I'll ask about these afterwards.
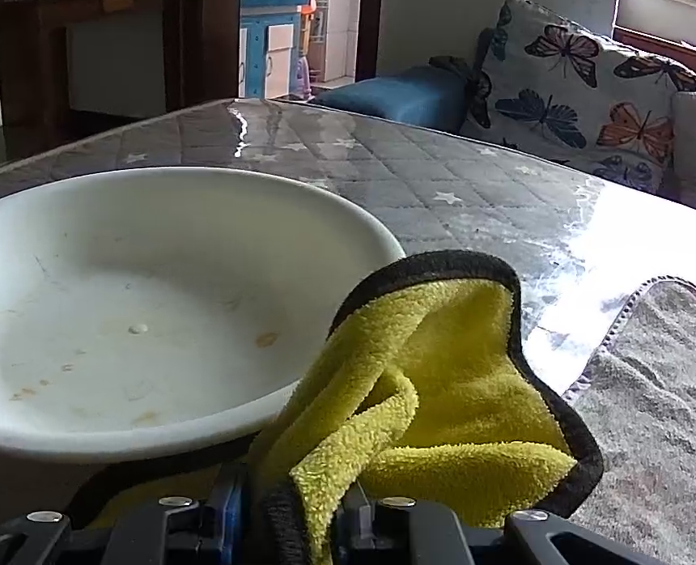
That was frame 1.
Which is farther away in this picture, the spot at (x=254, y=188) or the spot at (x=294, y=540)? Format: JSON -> {"result": "spot at (x=254, y=188)"}
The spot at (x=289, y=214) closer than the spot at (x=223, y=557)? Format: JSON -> {"result": false}
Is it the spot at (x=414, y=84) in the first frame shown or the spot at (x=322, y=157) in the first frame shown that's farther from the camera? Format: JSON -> {"result": "spot at (x=414, y=84) in the first frame shown"}
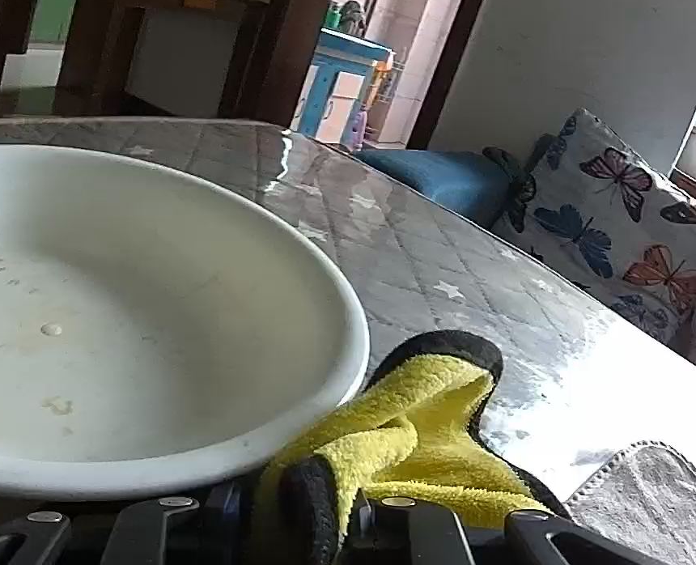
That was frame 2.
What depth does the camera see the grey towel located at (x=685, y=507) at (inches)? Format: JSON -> {"result_in": 10.4}
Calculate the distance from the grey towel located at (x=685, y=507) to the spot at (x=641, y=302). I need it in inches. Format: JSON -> {"result_in": 52.3}
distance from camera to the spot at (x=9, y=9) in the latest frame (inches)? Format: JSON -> {"result_in": 98.3}
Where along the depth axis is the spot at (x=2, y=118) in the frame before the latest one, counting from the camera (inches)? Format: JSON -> {"result_in": 114.6}
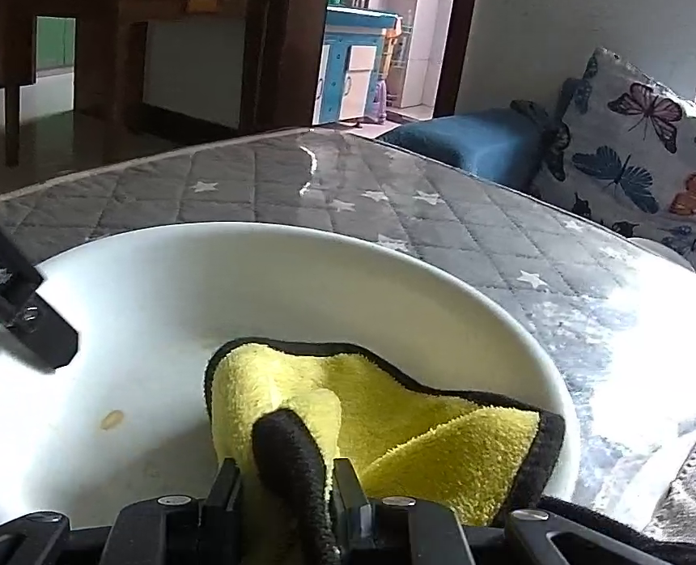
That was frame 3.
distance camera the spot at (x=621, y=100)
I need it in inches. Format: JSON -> {"result_in": 57.7}
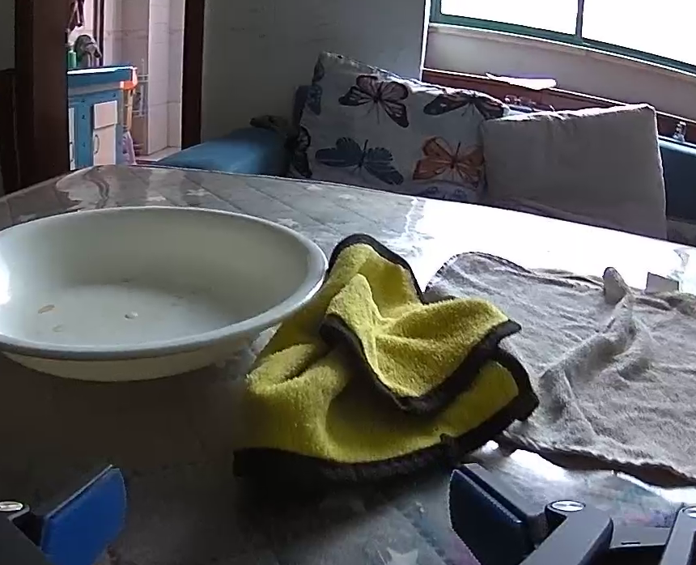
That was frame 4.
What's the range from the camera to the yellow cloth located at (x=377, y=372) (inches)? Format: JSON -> {"result_in": 9.9}
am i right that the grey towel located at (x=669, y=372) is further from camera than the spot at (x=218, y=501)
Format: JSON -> {"result": true}
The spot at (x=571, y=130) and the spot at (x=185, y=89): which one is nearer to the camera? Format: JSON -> {"result": "spot at (x=571, y=130)"}
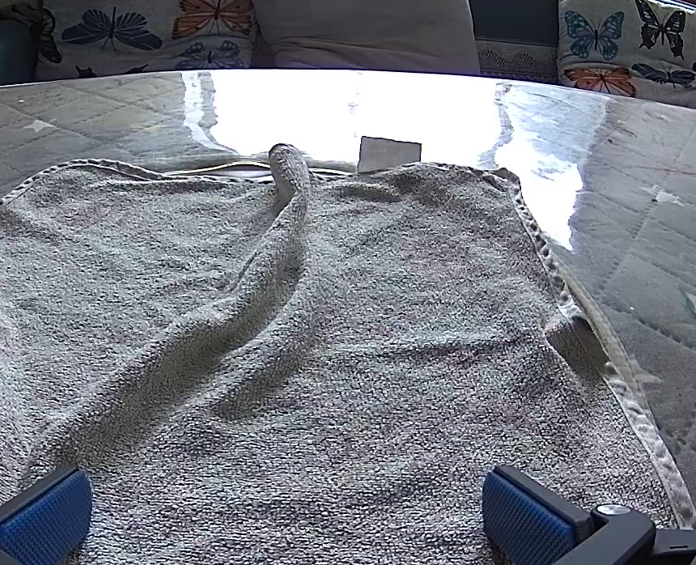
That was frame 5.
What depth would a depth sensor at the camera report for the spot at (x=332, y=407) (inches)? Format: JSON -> {"result_in": 7.0}
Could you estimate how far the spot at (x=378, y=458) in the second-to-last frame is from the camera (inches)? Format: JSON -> {"result_in": 9.0}
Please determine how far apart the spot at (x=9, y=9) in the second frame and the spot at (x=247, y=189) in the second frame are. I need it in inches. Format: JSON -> {"result_in": 115.5}
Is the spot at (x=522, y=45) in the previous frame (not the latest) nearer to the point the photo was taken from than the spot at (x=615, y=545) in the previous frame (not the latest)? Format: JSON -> {"result": false}
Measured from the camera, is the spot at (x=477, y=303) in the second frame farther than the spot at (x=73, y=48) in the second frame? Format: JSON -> {"result": false}
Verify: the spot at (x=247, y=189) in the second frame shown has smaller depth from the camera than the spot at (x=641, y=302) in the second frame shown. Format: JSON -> {"result": true}
